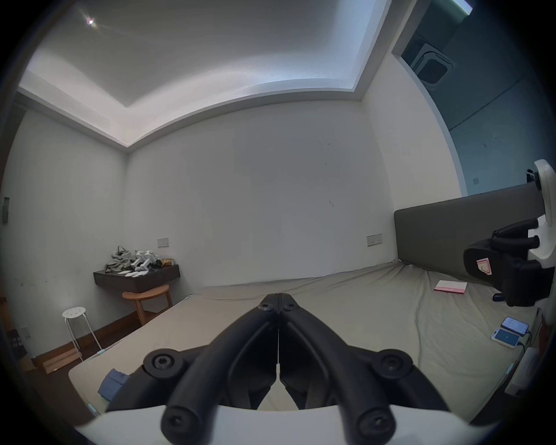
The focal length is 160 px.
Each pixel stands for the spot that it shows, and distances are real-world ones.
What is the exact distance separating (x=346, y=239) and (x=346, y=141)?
98.4 cm

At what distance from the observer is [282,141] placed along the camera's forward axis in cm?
149.1

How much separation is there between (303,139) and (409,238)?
1.36m

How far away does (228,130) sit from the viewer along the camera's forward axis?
1.53m

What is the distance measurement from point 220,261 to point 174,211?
741 millimetres

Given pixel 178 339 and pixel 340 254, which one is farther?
pixel 340 254

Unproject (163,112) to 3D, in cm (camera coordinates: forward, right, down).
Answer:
(147.3, -149.6, -144.2)

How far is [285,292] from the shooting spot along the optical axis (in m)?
1.16

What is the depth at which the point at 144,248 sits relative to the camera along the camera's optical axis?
5.042 ft

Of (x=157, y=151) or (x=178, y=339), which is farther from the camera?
(x=157, y=151)

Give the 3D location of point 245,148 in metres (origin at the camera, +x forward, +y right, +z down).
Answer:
(1.509, -0.328, -0.746)

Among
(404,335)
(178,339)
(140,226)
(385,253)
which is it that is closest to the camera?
(404,335)

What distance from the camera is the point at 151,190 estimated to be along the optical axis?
61.17 inches

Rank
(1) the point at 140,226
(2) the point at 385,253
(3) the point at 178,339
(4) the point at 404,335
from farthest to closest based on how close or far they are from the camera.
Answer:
(1) the point at 140,226 > (2) the point at 385,253 > (3) the point at 178,339 > (4) the point at 404,335

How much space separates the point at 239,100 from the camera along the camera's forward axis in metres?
1.39

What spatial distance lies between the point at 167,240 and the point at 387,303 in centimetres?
199.0

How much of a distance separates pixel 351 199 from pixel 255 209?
0.90m

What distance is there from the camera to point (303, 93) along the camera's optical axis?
1373 millimetres

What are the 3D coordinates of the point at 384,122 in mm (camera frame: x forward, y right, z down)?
(1210, 1058, -1006)

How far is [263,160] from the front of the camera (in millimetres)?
1494

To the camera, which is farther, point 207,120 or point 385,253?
point 207,120

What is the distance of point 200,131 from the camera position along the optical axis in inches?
60.97

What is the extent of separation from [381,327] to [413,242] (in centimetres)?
95.0
